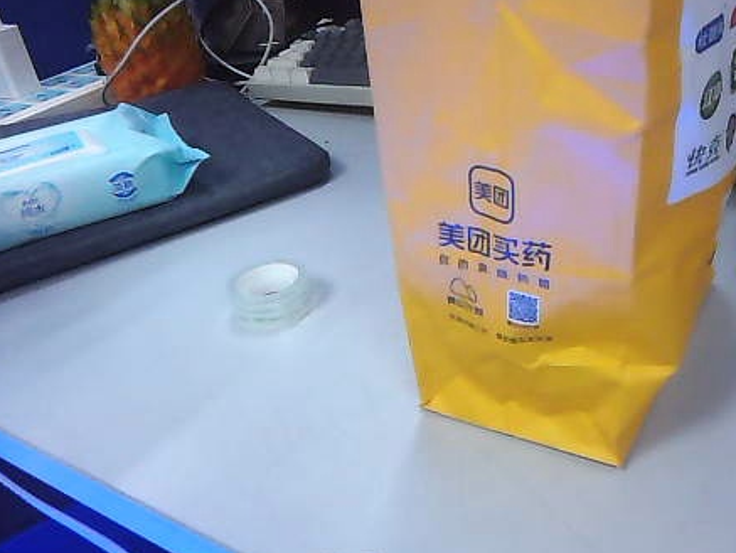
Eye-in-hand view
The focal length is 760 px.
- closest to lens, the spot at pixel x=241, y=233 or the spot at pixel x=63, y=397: the spot at pixel x=63, y=397
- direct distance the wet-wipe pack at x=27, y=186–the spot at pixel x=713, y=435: 42.8 cm
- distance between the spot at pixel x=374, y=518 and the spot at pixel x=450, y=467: 3.8 cm
